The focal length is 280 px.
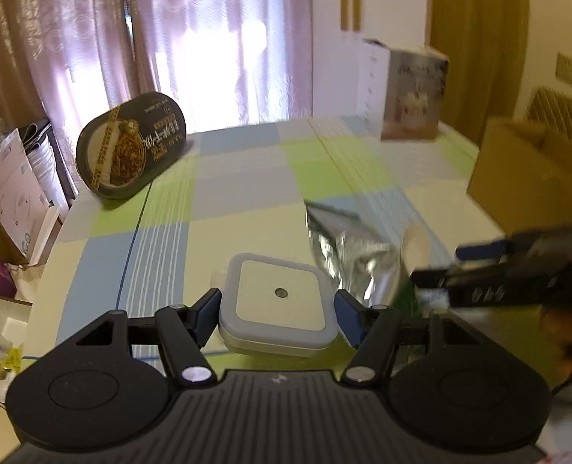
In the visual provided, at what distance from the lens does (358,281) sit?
0.221 m

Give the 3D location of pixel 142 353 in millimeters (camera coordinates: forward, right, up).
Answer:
(200, -122, -105)

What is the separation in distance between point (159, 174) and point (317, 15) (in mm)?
1066

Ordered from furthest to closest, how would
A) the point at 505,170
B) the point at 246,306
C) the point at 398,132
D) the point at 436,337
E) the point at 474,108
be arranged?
the point at 474,108
the point at 398,132
the point at 505,170
the point at 246,306
the point at 436,337

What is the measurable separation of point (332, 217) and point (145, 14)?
1233 millimetres

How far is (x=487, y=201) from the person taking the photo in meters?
0.324

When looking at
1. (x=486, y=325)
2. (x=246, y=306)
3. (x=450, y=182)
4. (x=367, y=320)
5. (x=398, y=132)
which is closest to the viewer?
(x=367, y=320)

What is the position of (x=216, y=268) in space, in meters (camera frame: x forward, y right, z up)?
(0.274, -0.069, -0.037)

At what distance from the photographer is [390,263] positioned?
0.214 metres

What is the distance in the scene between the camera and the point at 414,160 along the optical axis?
17.04 inches

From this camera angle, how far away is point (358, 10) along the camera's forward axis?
68.4 centimetres

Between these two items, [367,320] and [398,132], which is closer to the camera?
[367,320]

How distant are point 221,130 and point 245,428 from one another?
0.547 m

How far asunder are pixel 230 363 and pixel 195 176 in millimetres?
286

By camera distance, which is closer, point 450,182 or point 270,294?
point 270,294

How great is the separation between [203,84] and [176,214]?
1066mm

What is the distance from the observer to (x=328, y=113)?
1169 mm

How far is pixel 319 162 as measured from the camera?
1.383ft

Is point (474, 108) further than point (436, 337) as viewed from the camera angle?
Yes

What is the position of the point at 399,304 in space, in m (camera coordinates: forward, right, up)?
(0.190, 0.084, -0.053)

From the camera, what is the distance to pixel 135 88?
3.314 feet

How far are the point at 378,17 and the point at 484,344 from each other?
894mm

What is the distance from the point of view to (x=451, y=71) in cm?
54.5
